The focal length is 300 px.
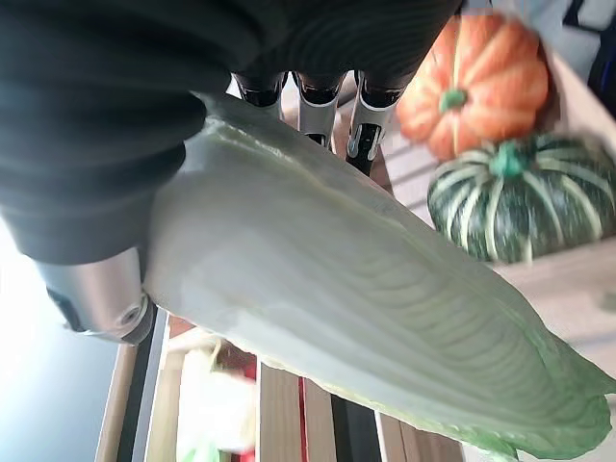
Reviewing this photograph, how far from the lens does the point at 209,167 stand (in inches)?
3.21

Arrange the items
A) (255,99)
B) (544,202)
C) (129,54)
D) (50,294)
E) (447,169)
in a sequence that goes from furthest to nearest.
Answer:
(447,169), (544,202), (255,99), (50,294), (129,54)

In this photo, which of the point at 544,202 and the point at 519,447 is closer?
the point at 519,447

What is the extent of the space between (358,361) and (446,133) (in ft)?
1.88

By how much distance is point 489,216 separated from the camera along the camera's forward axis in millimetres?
409

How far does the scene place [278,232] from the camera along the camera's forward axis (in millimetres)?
88

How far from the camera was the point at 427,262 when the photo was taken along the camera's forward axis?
0.343 ft

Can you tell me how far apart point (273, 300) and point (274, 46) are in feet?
0.21

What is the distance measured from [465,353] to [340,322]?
0.05m

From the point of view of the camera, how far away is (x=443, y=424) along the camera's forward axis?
11.2 cm

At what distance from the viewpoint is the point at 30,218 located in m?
0.05

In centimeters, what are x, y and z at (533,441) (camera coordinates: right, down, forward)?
(11.1, 9.1, 14.0)

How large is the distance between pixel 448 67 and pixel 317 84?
50.5cm

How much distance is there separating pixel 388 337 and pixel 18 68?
0.10 m

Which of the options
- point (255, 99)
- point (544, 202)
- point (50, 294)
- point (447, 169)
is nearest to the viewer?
point (50, 294)

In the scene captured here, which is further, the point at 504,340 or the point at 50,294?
the point at 504,340

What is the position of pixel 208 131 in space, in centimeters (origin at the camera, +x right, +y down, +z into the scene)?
(-2.3, -3.1, 8.2)

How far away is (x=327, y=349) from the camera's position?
9.8 cm

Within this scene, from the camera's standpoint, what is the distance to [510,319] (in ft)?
0.36

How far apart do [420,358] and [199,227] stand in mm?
83

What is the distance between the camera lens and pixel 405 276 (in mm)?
101

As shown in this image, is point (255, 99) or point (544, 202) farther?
point (544, 202)

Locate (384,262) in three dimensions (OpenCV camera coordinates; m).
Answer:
(0.029, 0.005, 0.098)
